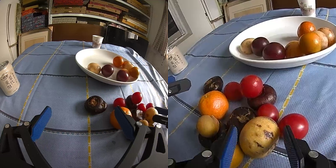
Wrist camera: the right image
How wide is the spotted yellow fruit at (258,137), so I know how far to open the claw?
approximately 3.6 cm
